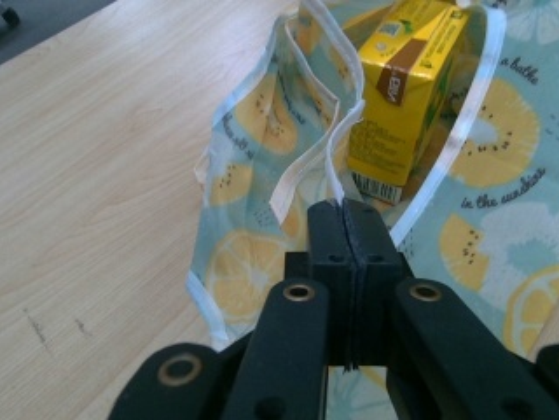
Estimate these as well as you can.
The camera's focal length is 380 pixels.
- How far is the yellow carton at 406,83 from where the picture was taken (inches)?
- Depth: 7.0 in.
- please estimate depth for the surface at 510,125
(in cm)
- That's 15.4 cm.
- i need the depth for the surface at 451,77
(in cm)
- Somewhere near 19.8 cm.
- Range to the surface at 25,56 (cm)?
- That's 40.1 cm.
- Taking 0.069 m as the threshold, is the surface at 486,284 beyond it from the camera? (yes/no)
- Yes.
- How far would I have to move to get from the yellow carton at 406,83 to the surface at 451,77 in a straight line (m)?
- Around 0.040 m, point to point.
